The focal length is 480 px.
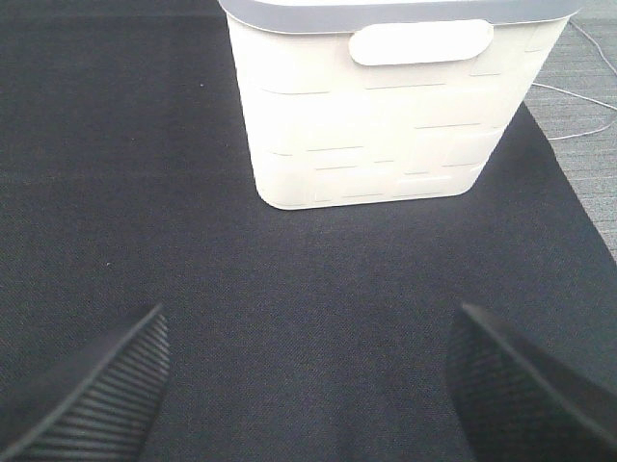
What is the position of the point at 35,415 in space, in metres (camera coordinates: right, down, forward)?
(-0.042, 0.031, 0.074)

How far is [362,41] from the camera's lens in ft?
0.967

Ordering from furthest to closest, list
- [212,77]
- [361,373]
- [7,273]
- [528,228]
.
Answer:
[212,77]
[528,228]
[7,273]
[361,373]

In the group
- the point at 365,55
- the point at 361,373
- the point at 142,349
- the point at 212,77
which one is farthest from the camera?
the point at 212,77

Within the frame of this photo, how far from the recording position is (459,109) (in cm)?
35.8

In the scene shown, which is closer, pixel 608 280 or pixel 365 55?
pixel 365 55

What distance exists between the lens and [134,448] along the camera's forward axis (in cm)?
9.8

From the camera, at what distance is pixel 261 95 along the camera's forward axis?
0.334 m

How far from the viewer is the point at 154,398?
10.8 centimetres

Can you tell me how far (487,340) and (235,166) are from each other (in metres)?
0.402

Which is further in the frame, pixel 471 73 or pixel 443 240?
pixel 443 240

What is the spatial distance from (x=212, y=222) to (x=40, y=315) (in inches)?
5.95

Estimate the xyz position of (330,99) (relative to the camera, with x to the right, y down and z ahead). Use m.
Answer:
(0.015, -0.080, 0.335)

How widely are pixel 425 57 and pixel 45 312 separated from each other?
33.4 cm

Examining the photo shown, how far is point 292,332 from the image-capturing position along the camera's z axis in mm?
371

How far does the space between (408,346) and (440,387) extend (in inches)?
1.42

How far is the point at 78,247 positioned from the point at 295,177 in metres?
0.194

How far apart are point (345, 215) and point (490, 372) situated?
0.349 metres

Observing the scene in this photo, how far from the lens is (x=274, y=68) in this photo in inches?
12.20

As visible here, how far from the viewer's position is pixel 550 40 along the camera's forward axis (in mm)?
320

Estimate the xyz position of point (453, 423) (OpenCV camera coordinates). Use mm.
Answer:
(99, 143, 332)

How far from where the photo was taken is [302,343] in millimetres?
365

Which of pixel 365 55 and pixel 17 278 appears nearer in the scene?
pixel 365 55
